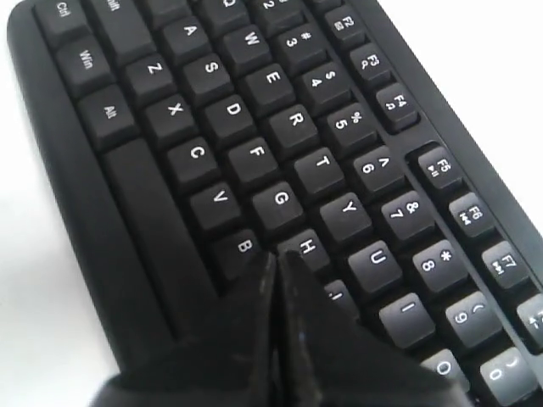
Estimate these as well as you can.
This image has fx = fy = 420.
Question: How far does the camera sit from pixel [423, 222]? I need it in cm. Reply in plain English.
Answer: The depth of pixel [423, 222] is 14.0 centimeters.

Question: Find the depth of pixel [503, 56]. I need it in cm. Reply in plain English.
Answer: The z-distance from the camera to pixel [503, 56] is 18.6 centimeters.

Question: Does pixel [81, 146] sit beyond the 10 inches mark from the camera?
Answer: No

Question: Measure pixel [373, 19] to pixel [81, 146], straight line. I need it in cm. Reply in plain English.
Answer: The distance separating pixel [373, 19] and pixel [81, 146] is roughly 12.1 centimeters.

